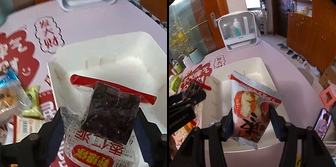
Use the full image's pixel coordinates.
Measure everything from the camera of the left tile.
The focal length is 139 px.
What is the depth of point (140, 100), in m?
0.109
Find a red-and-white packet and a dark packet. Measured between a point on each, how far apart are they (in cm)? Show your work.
Red-and-white packet: pixel (99, 157), depth ≈ 8.9 cm
Dark packet: pixel (110, 114), depth ≈ 10.1 cm
Offset across the image ≈ 3.2 cm
Depth offset = 10.1 − 8.9 = 1.2 cm
Distance = √(offset across the image² + depth offset²) = √(3.2² + 1.2²) = 3.4 cm
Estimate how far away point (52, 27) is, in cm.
45.3
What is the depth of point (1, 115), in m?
0.228
